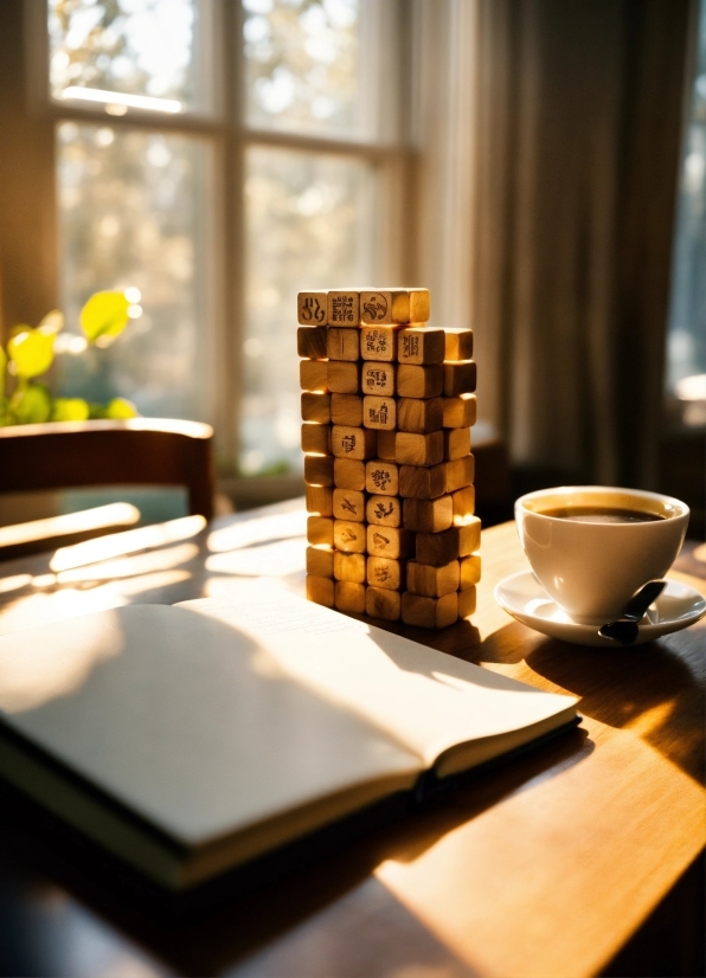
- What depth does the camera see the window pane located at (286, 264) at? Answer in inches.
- 89.5 inches, roughly.
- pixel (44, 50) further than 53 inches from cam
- Yes.
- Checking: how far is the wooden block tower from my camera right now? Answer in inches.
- Roughly 32.3 inches.
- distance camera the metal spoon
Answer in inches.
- Maybe 31.9 inches.
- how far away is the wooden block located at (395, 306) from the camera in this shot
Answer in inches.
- About 31.7 inches from the camera.
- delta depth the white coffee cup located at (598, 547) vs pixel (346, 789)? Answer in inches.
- Something like 7.6 inches.
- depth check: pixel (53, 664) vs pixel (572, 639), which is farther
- Pixel (572, 639) lies farther out.
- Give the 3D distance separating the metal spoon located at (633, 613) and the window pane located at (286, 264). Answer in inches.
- I'd say 61.1 inches.
